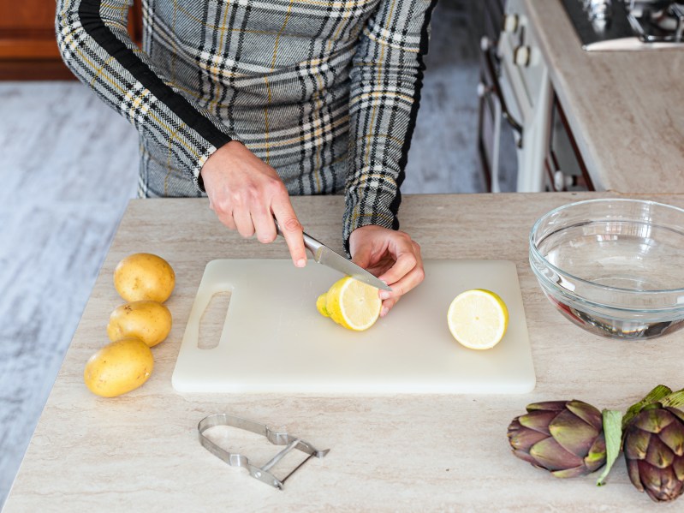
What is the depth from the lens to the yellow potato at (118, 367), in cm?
89.9
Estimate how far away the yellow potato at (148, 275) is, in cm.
104.0
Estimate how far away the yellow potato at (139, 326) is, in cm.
96.8
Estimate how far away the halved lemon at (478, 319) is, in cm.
96.7
